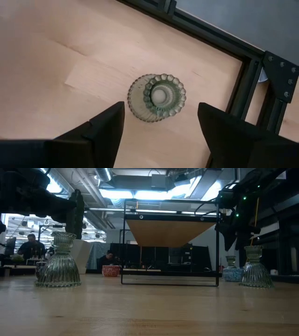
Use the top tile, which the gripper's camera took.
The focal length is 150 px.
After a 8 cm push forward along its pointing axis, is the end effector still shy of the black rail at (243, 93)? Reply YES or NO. YES
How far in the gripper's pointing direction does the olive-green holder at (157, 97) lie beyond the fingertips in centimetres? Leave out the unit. 3
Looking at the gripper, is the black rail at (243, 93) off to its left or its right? right
